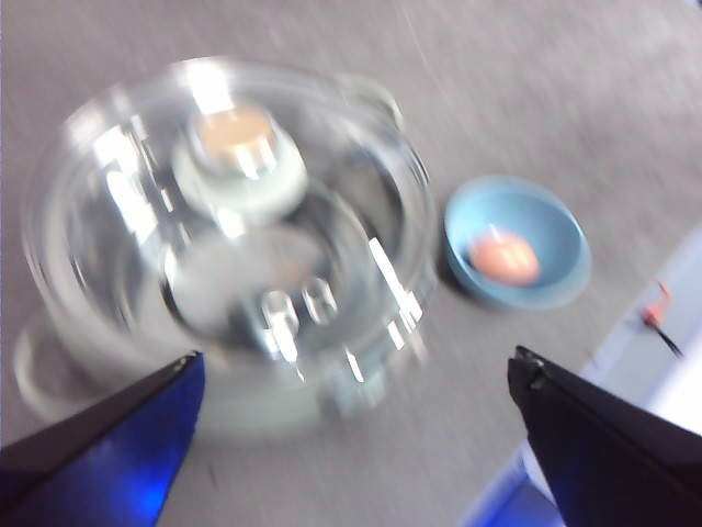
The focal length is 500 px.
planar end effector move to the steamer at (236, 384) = Left by 0.064 m, then down by 0.079 m.
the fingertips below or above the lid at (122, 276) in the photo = Below.
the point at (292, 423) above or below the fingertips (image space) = Below.
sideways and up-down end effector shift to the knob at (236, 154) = Left by 0.063 m, then up by 0.035 m.
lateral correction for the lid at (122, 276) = Left.
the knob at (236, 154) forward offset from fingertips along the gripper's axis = 0.145 m.
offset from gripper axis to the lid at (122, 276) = Left by 0.160 m, then down by 0.055 m.
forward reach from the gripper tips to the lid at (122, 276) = 0.200 m.
